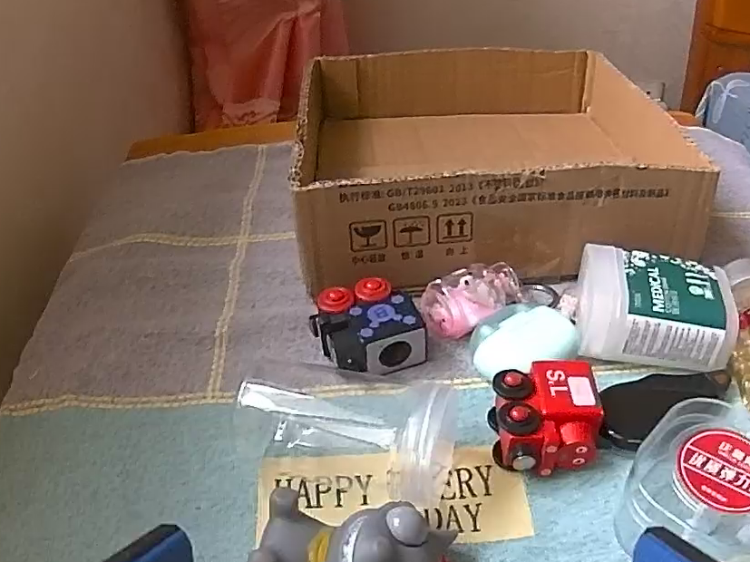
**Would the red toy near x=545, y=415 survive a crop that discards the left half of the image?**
yes

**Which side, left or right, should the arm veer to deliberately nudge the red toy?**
right

